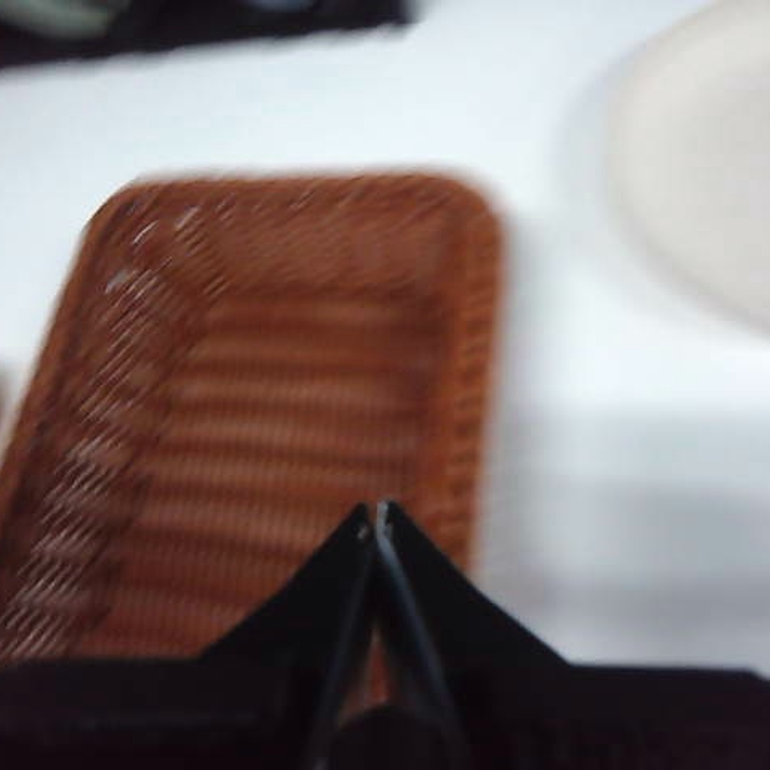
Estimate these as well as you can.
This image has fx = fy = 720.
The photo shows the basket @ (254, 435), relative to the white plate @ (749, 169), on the left.
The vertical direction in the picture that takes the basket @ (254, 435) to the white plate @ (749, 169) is up.
